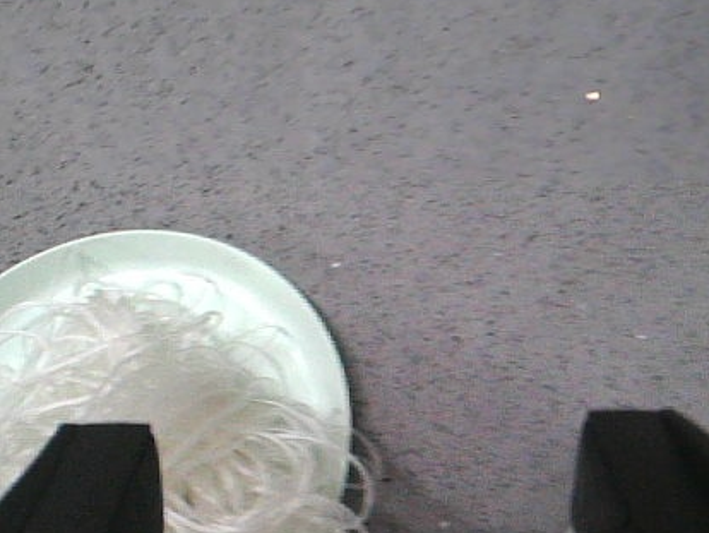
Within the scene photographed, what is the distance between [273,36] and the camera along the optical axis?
44.8 cm

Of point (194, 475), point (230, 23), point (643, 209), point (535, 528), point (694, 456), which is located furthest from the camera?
point (230, 23)

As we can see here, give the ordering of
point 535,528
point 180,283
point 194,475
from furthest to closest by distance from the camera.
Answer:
point 180,283
point 535,528
point 194,475

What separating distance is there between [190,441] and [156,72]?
0.726ft

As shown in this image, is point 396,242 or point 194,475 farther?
point 396,242

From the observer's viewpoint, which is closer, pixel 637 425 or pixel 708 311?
pixel 637 425

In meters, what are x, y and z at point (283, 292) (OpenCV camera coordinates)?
(-0.031, 0.011, 0.362)

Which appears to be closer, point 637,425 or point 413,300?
point 637,425

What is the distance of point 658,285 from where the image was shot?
0.39m

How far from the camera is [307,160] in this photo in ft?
1.36

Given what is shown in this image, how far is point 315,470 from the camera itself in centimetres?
31.7

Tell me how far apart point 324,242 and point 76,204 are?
12.0 centimetres

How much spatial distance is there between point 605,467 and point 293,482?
222mm

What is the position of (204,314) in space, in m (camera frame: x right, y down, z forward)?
(-0.066, 0.021, 0.371)

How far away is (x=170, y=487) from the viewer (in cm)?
28.0

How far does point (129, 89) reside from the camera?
1.410 ft

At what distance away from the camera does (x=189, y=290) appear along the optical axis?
1.238ft

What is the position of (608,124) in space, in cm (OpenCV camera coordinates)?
(12.9, -7.2, 43.0)

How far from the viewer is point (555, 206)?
1.341 feet

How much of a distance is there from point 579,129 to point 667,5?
0.329 feet

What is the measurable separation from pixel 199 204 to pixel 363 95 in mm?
103

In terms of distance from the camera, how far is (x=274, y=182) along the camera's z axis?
408 mm

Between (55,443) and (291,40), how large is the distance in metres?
0.38
